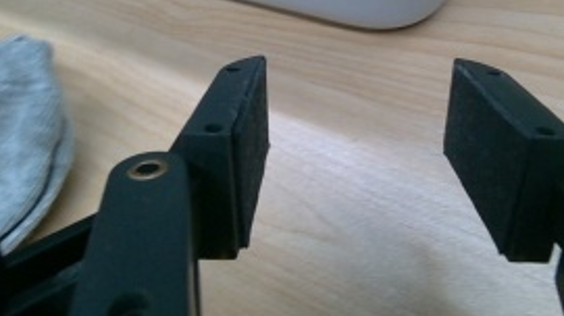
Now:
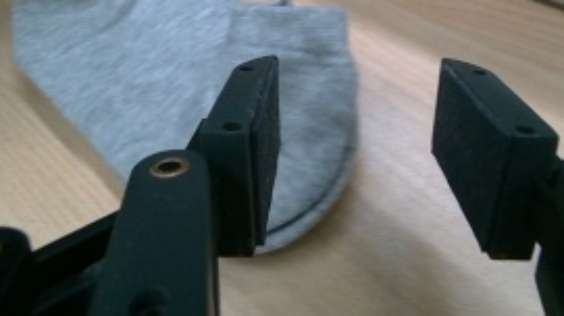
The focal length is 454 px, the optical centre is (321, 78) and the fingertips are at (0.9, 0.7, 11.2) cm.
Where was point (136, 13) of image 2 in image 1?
out of view
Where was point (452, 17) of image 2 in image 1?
[199, 34]
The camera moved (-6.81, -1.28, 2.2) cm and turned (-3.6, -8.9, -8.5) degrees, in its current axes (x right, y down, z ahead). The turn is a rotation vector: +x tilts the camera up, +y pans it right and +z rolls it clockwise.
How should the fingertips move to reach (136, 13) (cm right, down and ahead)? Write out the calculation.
Match in image 1: out of view, so can't triangulate
Estimated depth ~ 18.6 cm
Right of the camera = (x - centre x) * depth / focal length = (136 - 321) * 18.6 / 454 = -7.6 cm
Down from the camera = (y - centre y) * depth / focal length = (13 - 78) * 18.6 / 454 = -2.7 cm
From the fingertips = (right, down, depth) - fingertips = (-7.6, -2.7, 18.6) - (0.9, 0.7, 11.2) = (-8.5, -3.4, 7.4) cm
Is that point where the fingertips would close? no
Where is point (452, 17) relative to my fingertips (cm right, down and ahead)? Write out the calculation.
Match in image 1: (199, 34)
Lens distortion: small
Without the rotation = (199, 34) rotated by (3.6, 8.9, 8.5) degrees = (281, -5)
Parallax in x = 281 - 452 = -171 px
Pixels from centre = 281 - 321 = -40 px
Depth = (focal length * move right - pixels from centre * move ahead) / parallax = (454 * (-6.81) - (-40) * 2.2) / (-171) = (-3091.74 - (-88)) / (-171) = -3003.74 / (-171) = 17.6 cm
Right of the camera = (x - centre x) * depth / focal length = (452 - 321) * 17.6 / 454 = 5.1 cm
Down from the camera = (y - centre y) * depth / focal length = (17 - 78) * 17.6 / 454 = -2.4 cm
From the fingertips = (right, down, depth) - fingertips = (5.1, -2.4, 17.6) - (0.9, 0.7, 11.2) = (4.2, -3.1, 6.4) cm
Is that point where the fingertips would close? no
